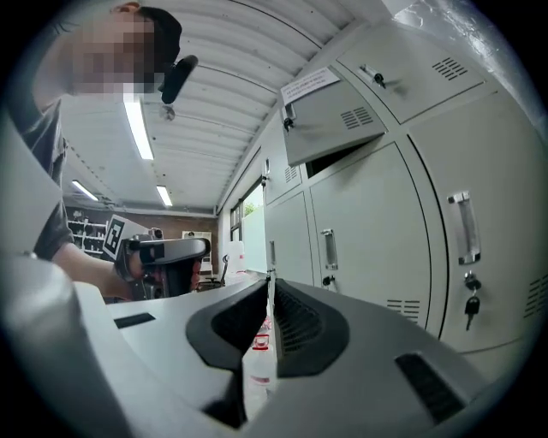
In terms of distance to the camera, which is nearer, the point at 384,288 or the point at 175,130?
the point at 384,288

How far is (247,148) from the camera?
2.07m

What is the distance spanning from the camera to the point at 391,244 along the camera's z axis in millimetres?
198

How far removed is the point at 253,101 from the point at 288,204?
5.366 feet

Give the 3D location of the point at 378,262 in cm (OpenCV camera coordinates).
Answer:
(22.0, 9.4, 21.7)

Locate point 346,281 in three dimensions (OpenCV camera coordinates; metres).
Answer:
(0.182, 0.160, 0.273)

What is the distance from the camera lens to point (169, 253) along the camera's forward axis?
5.82 inches

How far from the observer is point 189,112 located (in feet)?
4.12

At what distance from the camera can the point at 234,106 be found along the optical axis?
1.32 metres

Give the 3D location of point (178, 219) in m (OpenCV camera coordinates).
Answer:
(-3.512, 0.090, 4.226)

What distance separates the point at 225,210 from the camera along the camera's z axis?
13.703 ft

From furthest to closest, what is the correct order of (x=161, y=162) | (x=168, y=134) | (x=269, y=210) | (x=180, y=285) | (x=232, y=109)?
(x=161, y=162), (x=168, y=134), (x=232, y=109), (x=269, y=210), (x=180, y=285)

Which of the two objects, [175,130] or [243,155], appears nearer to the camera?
[175,130]

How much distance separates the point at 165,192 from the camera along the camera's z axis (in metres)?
2.56

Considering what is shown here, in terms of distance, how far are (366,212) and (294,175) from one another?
0.29 metres

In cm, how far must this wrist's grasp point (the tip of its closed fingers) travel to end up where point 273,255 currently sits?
47.0

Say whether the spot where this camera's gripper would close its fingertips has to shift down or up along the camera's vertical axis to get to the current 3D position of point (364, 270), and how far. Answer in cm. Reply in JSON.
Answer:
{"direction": "down", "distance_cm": 6.7}

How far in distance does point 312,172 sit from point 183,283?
43.9 centimetres

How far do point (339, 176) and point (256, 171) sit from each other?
2190 millimetres

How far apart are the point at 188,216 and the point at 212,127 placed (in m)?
3.90

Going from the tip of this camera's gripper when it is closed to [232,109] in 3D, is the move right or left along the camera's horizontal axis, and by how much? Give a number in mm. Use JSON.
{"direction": "left", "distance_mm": 511}

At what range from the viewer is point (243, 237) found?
3187 mm

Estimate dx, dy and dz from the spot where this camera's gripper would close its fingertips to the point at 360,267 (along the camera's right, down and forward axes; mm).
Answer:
(206, 61, 143)

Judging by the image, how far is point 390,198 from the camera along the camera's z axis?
206mm

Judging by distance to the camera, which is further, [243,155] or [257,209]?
[257,209]

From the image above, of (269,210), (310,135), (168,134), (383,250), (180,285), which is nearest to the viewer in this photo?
(180,285)

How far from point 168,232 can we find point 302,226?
5.28m
